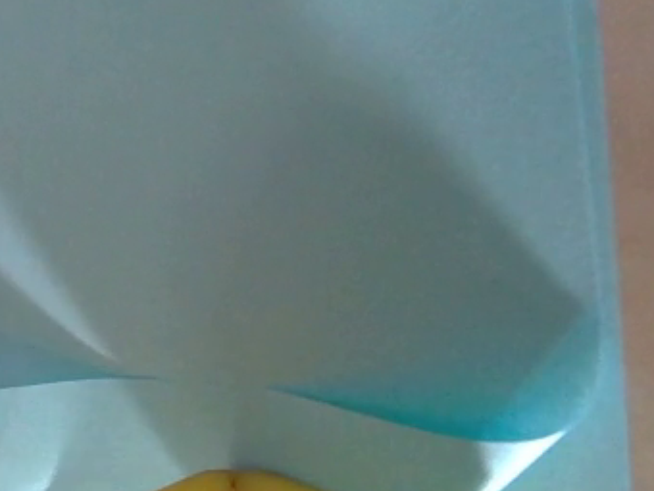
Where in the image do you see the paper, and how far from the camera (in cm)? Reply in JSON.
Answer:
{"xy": [197, 103], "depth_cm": 7.8}

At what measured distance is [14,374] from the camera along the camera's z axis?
11.0 cm

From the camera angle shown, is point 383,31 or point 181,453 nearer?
point 383,31

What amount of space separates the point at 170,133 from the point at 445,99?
0.102ft

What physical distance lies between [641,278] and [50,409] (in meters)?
0.079

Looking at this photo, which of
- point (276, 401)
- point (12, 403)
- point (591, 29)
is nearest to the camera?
point (591, 29)

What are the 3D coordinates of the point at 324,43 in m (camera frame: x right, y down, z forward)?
(0.000, -0.018, 0.069)

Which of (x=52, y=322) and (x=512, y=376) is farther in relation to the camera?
(x=52, y=322)

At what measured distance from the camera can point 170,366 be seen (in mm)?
93

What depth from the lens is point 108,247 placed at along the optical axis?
91mm

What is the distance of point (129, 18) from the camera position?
0.079 m

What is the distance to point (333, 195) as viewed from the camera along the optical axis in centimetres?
7.4

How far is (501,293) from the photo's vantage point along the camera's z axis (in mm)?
69

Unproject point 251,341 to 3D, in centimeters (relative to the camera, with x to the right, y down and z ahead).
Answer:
(-0.9, 1.1, 8.5)

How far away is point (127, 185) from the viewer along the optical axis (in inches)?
3.41

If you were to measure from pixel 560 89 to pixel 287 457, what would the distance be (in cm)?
5.0

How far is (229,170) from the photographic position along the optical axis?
7.9 centimetres
